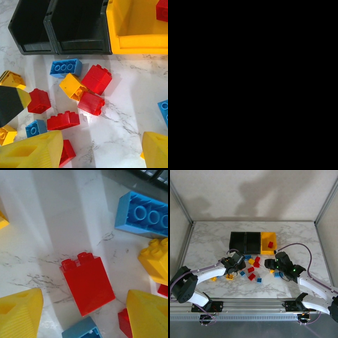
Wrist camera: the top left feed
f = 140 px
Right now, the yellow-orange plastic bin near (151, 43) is 6in from the gripper tips.
